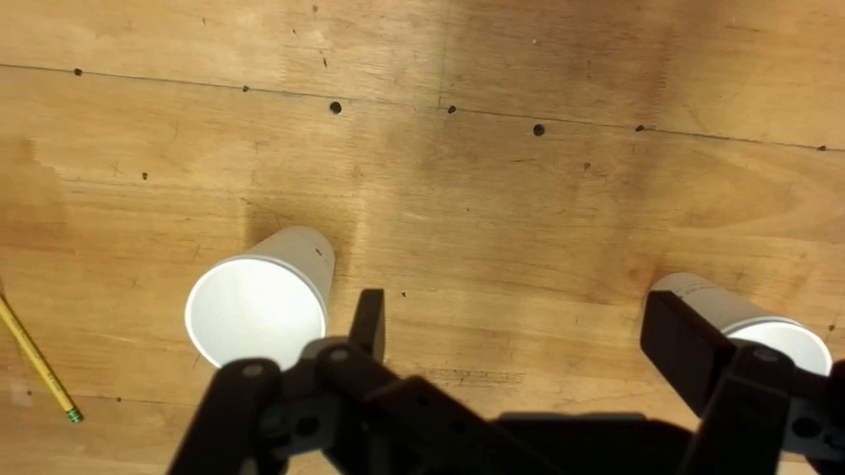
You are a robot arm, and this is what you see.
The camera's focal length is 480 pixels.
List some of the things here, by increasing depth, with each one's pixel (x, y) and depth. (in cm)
- white paper cup: [737, 318], 31.9 cm
- white paper cup: [269, 300], 33.0 cm
- yellow pencil: [22, 336], 45.0 cm

